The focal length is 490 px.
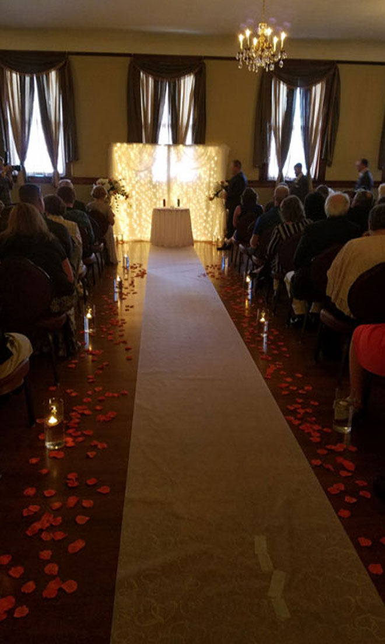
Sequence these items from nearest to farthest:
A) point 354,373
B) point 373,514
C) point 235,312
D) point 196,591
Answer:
point 196,591, point 373,514, point 354,373, point 235,312

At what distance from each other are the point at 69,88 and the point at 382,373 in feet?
32.6

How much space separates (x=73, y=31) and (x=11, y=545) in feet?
35.2

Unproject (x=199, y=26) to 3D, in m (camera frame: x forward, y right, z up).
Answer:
(9.66, 0.14, 5.83)

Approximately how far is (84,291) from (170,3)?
567cm

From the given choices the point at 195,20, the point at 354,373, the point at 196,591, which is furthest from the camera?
the point at 195,20

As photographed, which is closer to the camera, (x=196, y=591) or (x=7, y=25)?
(x=196, y=591)

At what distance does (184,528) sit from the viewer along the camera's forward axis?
2.22 meters

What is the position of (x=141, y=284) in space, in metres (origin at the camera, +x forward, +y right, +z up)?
(7.03, -0.73, 0.53)

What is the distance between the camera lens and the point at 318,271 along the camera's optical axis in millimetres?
3830

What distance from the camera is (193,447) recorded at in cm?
288

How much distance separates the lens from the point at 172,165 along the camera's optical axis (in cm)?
1132

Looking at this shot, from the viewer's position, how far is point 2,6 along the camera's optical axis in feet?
28.3

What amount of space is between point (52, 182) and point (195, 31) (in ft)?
14.2

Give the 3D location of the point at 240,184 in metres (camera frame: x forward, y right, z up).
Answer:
(10.35, 1.01, 2.90)

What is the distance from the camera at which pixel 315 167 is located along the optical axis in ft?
37.2

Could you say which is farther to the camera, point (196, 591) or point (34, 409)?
point (34, 409)

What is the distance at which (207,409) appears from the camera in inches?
131

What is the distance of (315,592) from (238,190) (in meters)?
9.32

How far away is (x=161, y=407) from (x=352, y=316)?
4.80ft

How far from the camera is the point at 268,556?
2068mm

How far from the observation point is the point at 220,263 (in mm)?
8766

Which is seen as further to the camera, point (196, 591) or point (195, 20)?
point (195, 20)
